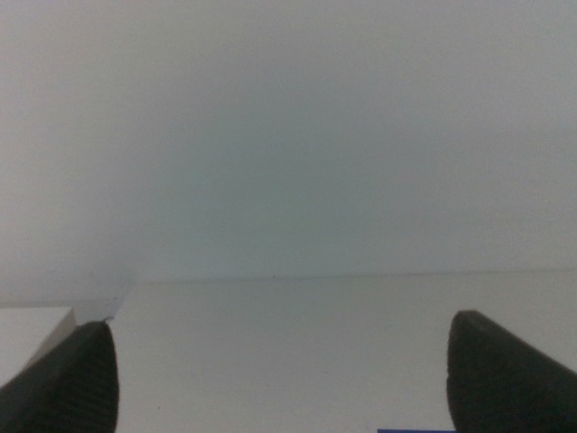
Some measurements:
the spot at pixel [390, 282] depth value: 64.1 centimetres
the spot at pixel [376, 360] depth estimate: 49.4 centimetres
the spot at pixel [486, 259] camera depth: 64.9 centimetres
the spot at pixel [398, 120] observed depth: 59.3 centimetres
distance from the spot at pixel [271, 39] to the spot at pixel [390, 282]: 30.4 centimetres
